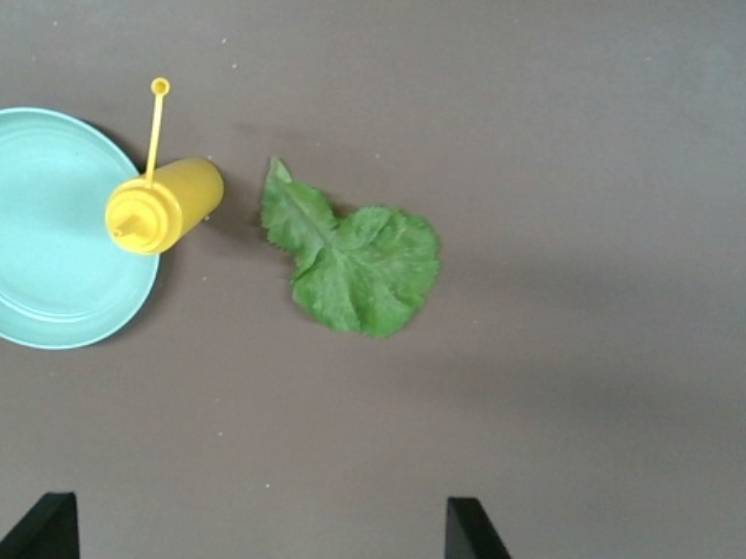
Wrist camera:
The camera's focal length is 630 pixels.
<question>Which object is farther from the gripper's fingertips in 3D space, the green lettuce leaf or the mint-green plate at (21, 251)?</question>
<answer>the mint-green plate</answer>
<question>gripper needs to line up with the yellow squeeze bottle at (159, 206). which way should it move sideways, left or right?</question>
<answer>left</answer>
<question>which way vertically in the image should the gripper go to move toward the yellow squeeze bottle, down or up?</question>
<answer>up</answer>
